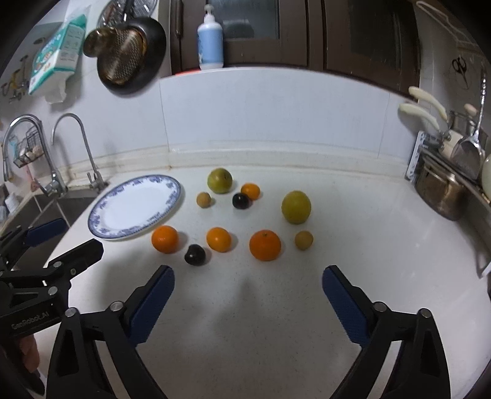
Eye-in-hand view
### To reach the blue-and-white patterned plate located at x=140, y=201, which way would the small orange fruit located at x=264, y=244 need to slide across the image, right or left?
left

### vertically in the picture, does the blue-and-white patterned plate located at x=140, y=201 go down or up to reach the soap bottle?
up

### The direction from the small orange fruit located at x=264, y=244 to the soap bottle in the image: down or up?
up

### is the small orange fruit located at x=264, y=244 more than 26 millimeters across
yep

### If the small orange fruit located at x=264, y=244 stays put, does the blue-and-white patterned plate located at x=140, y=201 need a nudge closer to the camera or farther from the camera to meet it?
closer

